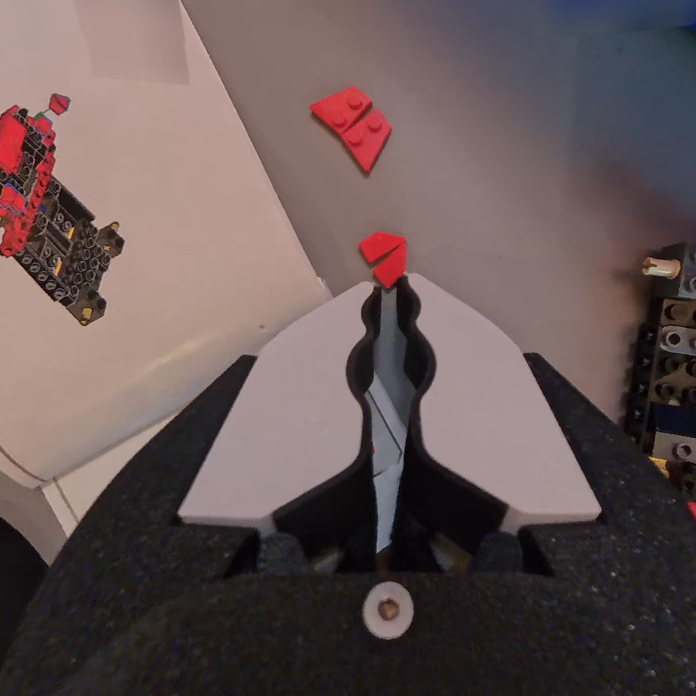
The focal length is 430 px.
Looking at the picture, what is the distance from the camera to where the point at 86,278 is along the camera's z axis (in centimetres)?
15.8

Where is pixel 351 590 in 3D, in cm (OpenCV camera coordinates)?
(0.1, 2.9, 5.4)

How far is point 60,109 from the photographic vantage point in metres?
0.165

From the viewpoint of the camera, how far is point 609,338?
0.129m

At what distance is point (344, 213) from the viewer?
0.147 metres

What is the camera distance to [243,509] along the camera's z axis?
0.226ft

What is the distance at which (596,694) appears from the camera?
43 mm

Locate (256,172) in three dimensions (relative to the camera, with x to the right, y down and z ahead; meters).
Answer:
(-0.030, -0.061, 0.147)

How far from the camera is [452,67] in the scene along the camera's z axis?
135mm

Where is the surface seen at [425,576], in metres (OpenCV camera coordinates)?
(0.010, 0.028, 0.054)

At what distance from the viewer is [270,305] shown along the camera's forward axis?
0.149 metres

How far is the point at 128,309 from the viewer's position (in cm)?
16.1
